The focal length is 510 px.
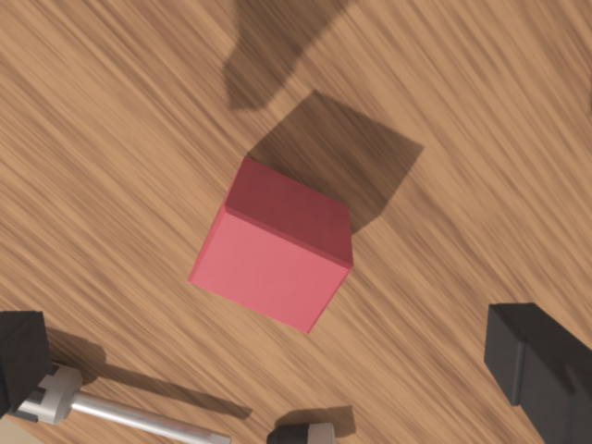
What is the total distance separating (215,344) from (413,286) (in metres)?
0.091

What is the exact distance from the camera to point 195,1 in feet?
0.541

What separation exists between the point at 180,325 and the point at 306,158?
9.5 centimetres

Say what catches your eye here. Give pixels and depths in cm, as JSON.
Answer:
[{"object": "screwdriver", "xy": [69, 396], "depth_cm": 22.2}, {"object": "block", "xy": [276, 247], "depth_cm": 15.3}]

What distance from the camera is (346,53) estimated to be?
0.170 m

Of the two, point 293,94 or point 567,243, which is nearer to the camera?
point 293,94

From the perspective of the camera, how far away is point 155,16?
16.7cm

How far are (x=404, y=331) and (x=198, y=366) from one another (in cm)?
9.5

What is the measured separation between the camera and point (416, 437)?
24.9 cm

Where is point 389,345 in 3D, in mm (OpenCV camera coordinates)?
(41, 54, 224)

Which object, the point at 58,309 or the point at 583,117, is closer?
the point at 583,117

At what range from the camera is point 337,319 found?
0.219 meters

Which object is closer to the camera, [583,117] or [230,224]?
[230,224]

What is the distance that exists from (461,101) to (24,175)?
163 mm

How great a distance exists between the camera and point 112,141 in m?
0.188

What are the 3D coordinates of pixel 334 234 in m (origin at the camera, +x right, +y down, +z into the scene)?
(0.013, 0.004, 0.168)

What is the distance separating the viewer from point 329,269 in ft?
0.510

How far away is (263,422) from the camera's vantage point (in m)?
0.250
